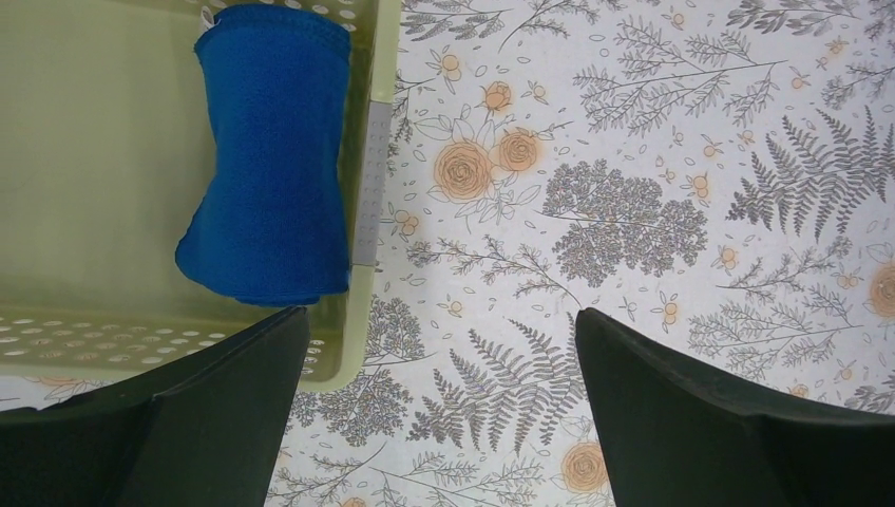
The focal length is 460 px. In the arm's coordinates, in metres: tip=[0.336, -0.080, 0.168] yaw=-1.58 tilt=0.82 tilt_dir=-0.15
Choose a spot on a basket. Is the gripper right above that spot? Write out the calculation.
Basket: at (63, 327)
Going straight down, the gripper lands at: (408, 273)
Error right in the picture: about -0.196 m
Error up in the picture: about -0.028 m
Picture right, in the arm's axes = (cos(yaw), sin(yaw)) = (cos(-1.58), sin(-1.58)) = (-0.009, -1.000)
Picture up, in the arm's axes = (-sin(yaw), cos(yaw)) = (1.000, -0.009)
Move = error right * picture right + error up * picture up = -0.196 * (-0.009, -1.000) + (-0.028) * (1.000, -0.009) = (-0.026, 0.196) m
Target = tip + move = (0.336, -0.080) + (-0.026, 0.196) = (0.310, 0.116) m
Distance to move = sqrt((-0.026)^2 + 0.196^2) = 0.198 m
Lined up (within 0.02 m)? 0.198 >= 0.02, so no
